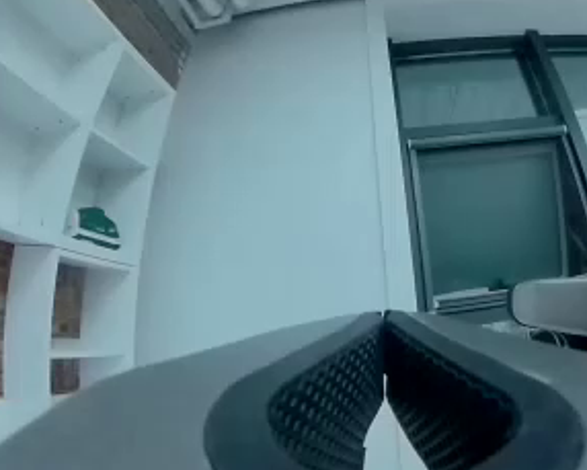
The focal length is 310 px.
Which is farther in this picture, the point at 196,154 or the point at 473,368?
the point at 196,154

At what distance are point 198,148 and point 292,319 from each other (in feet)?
2.857

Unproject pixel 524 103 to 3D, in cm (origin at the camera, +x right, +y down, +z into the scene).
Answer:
(129.1, -71.5, 131.9)

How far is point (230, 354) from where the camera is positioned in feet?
0.298

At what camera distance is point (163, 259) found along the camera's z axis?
4.463 feet

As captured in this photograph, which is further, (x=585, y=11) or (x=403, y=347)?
(x=585, y=11)

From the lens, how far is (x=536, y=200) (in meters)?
1.215

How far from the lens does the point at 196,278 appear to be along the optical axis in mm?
1284

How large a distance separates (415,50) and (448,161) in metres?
0.745

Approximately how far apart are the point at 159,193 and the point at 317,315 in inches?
35.63

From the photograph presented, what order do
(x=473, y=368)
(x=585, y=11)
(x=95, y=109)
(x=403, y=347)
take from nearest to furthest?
1. (x=473, y=368)
2. (x=403, y=347)
3. (x=95, y=109)
4. (x=585, y=11)

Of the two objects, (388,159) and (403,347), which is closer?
(403,347)

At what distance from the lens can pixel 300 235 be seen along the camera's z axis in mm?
1170

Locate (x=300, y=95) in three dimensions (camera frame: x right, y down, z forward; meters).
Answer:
(0.012, -0.623, 1.318)

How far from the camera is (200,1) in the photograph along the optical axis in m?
1.276

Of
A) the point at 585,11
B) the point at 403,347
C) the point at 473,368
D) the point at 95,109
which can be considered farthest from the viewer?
the point at 585,11

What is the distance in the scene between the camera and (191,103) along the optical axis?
1530 millimetres

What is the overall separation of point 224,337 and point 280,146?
2.541ft

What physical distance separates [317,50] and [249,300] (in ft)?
3.854

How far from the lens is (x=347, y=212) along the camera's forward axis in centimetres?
112.7

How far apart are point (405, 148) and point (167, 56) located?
1346mm

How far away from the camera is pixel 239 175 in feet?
4.337

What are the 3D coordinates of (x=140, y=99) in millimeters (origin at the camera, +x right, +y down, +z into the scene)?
(-616, -489, 1130)
